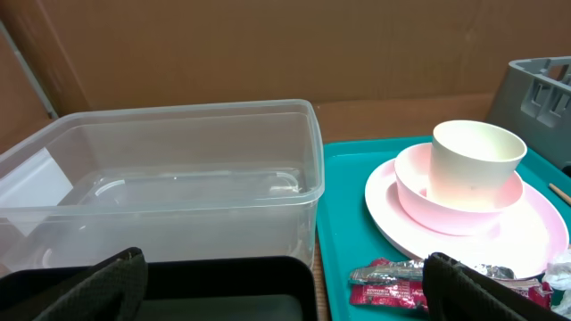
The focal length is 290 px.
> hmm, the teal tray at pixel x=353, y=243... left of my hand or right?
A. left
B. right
B
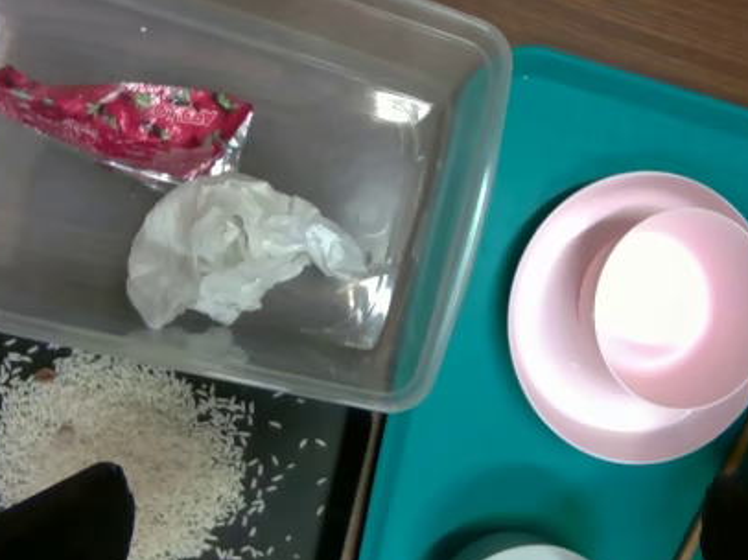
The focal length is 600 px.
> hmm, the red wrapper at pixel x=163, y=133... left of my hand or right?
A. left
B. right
A
